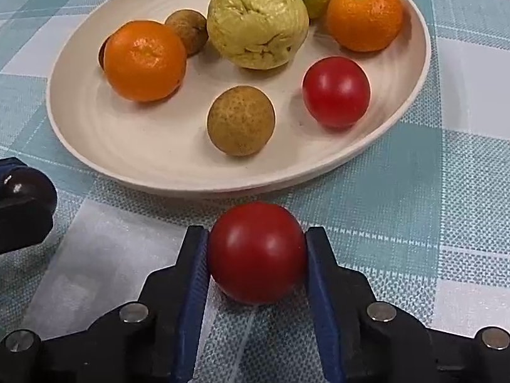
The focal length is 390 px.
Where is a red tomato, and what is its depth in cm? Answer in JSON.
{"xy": [255, 243], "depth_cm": 10.8}
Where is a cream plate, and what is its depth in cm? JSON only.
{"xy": [151, 146], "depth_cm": 17.3}
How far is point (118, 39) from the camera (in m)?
0.17
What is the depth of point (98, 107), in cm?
19.4
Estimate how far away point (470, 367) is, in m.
0.06
